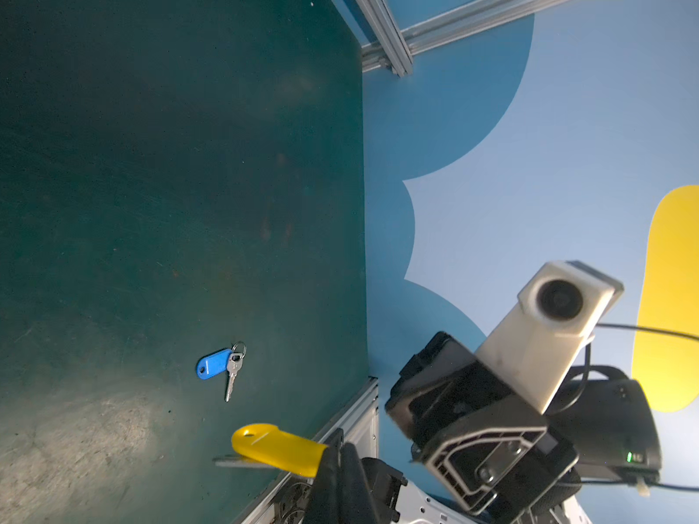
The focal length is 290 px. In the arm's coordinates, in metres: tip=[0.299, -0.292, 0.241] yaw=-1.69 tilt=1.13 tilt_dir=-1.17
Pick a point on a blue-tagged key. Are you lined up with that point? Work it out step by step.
Blue-tagged key: at (211, 364)
Spot straight below the gripper: (39, 374)
Offset right in the picture ≈ 0.137 m
Offset up in the picture ≈ -0.022 m, ignoring height (the point only appears above the landing spot because of the viewpoint)
Picture right, in the arm's axes = (cos(yaw), sin(yaw)) = (cos(-1.69), sin(-1.69)) = (-0.119, -0.993)
Picture up, in the arm's axes = (-sin(yaw), cos(yaw)) = (0.993, -0.119)
Move = offset right × picture right + offset up × picture up = 0.137 × (-0.119, -0.993) + (-0.022) × (0.993, -0.119) = (-0.038, -0.133) m
Goal = tip + move = (0.299, -0.292) + (-0.038, -0.133) = (0.261, -0.425) m
Length of the move = √((-0.038)² + (-0.133)²) = 0.138 m
Lined up (within 0.02 m)? 0.138 ≥ 0.02, so no
